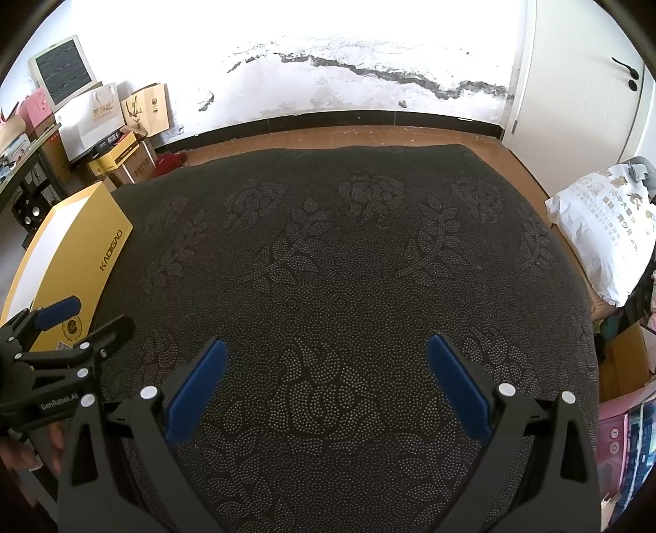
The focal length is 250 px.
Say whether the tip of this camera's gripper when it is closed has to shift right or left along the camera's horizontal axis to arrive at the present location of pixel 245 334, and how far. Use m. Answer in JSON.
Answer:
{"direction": "left", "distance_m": 0.079}

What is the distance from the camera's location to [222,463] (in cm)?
15.0

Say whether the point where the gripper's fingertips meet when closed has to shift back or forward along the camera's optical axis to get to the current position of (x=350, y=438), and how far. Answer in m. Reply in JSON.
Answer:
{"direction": "forward", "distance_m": 0.035}

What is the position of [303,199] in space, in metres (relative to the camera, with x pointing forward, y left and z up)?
(0.321, 0.035, 0.091)

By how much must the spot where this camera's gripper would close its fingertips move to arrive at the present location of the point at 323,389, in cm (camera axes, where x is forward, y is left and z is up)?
(6.0, 0.6, -6.2)

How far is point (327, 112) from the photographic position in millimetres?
1309

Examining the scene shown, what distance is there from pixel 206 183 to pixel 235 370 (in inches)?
12.49

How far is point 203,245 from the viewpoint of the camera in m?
0.289

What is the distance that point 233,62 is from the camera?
992 millimetres

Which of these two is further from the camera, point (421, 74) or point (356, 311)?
point (421, 74)

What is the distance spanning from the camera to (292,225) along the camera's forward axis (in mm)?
295

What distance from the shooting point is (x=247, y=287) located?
249 millimetres

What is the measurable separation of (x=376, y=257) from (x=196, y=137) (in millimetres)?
1702

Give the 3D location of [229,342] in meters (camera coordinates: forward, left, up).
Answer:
(0.216, 0.094, -0.069)

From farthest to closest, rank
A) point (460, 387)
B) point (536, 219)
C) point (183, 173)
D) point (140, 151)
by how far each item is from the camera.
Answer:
point (140, 151) → point (183, 173) → point (536, 219) → point (460, 387)

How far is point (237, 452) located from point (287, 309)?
0.464 feet

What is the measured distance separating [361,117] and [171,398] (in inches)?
63.71

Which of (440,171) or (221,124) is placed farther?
(221,124)

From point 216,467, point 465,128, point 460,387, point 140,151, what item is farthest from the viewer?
point 465,128

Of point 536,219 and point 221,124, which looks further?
point 221,124

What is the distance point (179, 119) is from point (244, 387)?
177.1 cm

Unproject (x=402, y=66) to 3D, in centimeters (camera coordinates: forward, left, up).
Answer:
(104.3, -41.3, 115.9)

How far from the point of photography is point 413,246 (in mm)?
266

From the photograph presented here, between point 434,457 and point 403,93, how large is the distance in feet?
5.345

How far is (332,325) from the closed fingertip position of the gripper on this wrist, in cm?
9.3

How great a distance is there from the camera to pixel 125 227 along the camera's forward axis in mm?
306

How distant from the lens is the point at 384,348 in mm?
206
